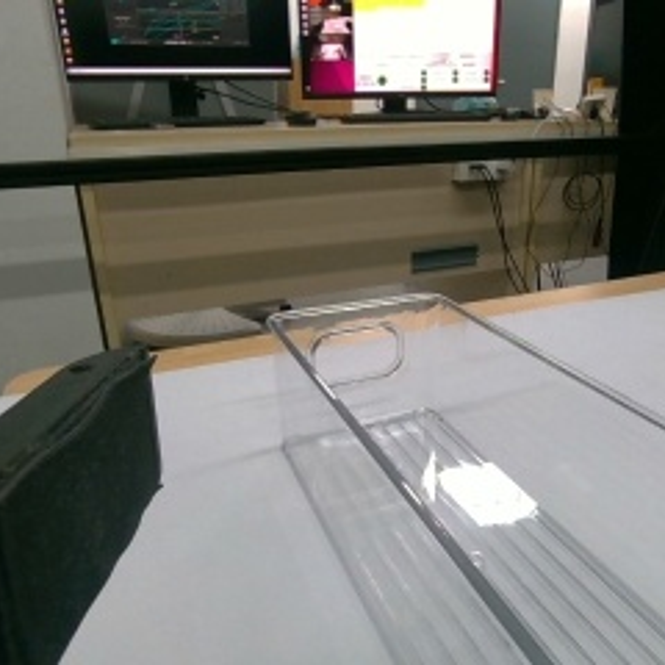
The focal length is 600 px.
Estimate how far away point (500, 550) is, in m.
0.249
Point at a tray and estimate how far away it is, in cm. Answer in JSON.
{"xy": [419, 394], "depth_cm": 35.3}
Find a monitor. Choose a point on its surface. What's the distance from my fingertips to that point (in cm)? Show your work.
Where the fingertips would meet: at (418, 371), depth ~ 11.4 cm
Monitor: at (392, 51), depth ~ 182.8 cm
Forward = object depth - fingertip depth = 182.8 - 11.4 = 171.4 cm
Right of the fingertips ~ 6.6 cm
Down from the fingertips ~ -86.5 cm
Distance = sqrt(forward**2 + right**2 + down**2) = sqrt(171.4**2 + 6.6**2 + (-86.5)**2) = 192.1 cm
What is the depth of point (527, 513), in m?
0.270
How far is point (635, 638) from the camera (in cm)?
20.6
